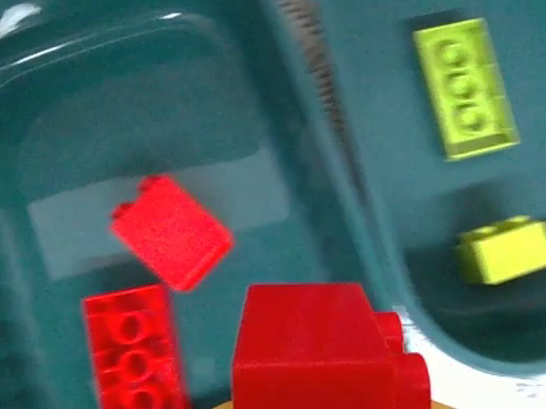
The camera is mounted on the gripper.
Judging from the image, how far is the red brick near (312, 398) from point (269, 185)? Give it in cm.

20.6

What is the Euclidean distance between point (4, 257) and point (522, 317)? Give it in cm.

24.0

The red brick near (312, 398) is it farther from camera than point (231, 74)? Reply YES or NO.

NO.

Give the depth of point (522, 317) relative to the camera. Give it in cm.

23.5

Quick one: depth of point (269, 185)? Give it in cm.

25.3

What distance is point (192, 317) from the camera at? Give it in cm.

24.4

How far away does point (429, 230) sit from the point where this was shot? Give it in cm.

24.9

